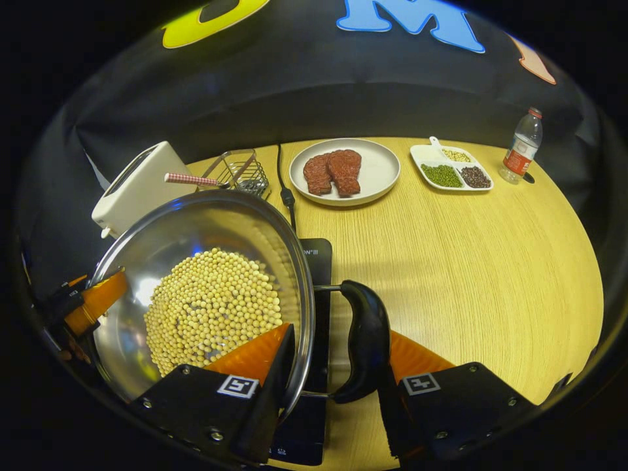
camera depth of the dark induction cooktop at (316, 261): 214 mm.
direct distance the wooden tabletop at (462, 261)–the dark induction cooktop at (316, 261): 198 mm.
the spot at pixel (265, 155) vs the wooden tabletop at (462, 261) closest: The wooden tabletop at (462, 261).
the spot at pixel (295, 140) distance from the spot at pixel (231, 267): 416 mm.
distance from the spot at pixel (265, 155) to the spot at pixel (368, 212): 310 mm.
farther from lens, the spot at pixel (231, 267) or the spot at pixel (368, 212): The spot at pixel (368, 212).
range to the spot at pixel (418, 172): 350 mm.
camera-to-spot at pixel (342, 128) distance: 434 mm.
